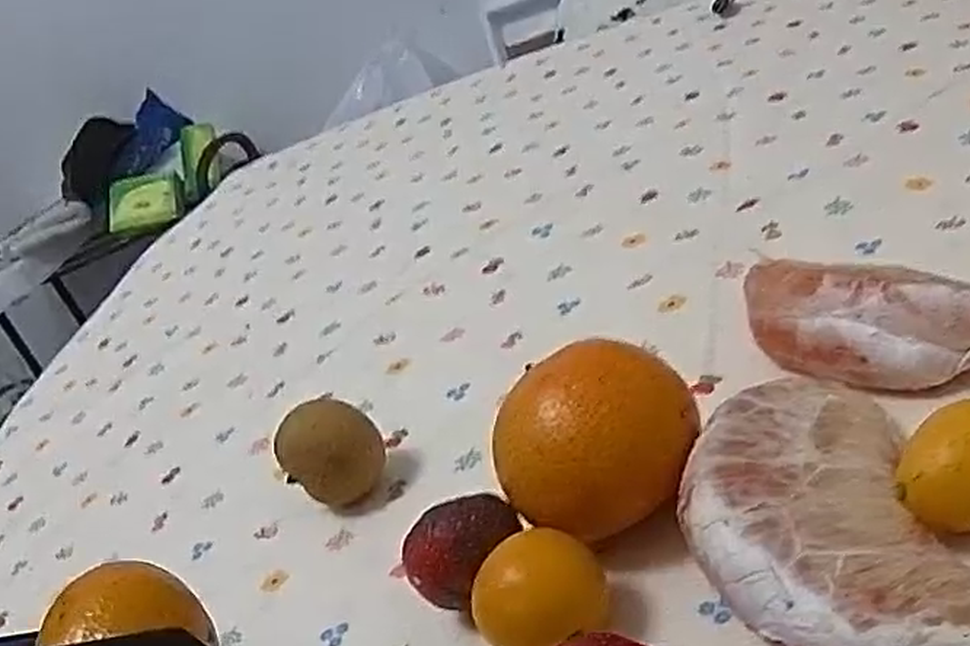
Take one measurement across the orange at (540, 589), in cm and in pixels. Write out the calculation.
Real size ≈ 2.5 cm
Edges: (474, 618), (598, 564)
Apparent size = √((598 − 474)² + (618 − 564)²) = 135 px
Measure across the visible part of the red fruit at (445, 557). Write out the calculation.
Real size ≈ 2.4 cm
Edges: (421, 593), (489, 494)
Apparent size = √((489 − 421)² + (593 − 494)²) = 120 px
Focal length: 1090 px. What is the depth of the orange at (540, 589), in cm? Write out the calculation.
Distance = focal length × real size ÷ apparent size = 1090 × 2.5 ÷ 135 = 20.2 cm
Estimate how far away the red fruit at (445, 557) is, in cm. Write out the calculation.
Distance = focal length × real size ÷ apparent size = 1090 × 2.4 ÷ 120 = 21.8 cm
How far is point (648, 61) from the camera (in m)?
0.479
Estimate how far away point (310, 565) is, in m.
0.260
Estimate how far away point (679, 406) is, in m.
0.211
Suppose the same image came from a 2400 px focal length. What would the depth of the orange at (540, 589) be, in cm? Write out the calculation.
Distance = focal length × real size ÷ apparent size = 2400 × 2.5 ÷ 135 = 44.4 cm
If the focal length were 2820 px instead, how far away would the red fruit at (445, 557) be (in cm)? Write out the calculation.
Distance = focal length × real size ÷ apparent size = 2820 × 2.4 ÷ 120 = 56.4 cm
